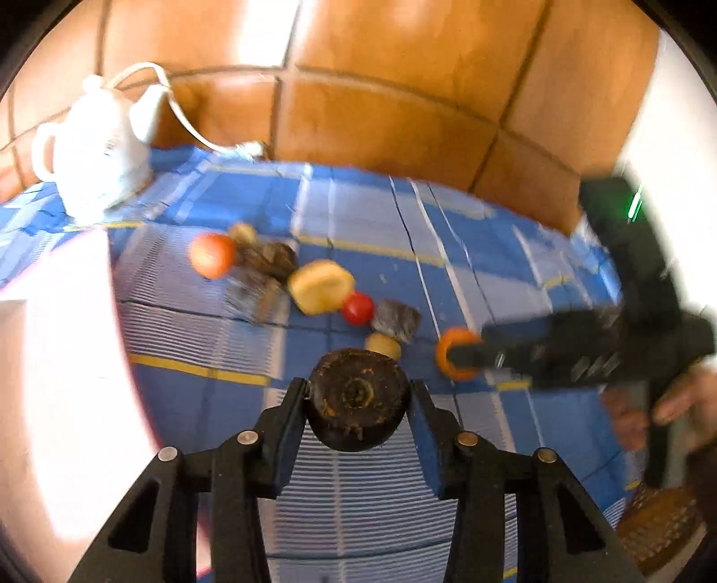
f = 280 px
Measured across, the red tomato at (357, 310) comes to 2 cm.
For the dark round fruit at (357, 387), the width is 4 cm.
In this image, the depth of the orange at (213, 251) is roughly 19 cm.
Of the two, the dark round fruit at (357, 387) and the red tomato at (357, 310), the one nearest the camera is the dark round fruit.
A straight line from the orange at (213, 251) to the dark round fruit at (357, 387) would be 16 cm long.
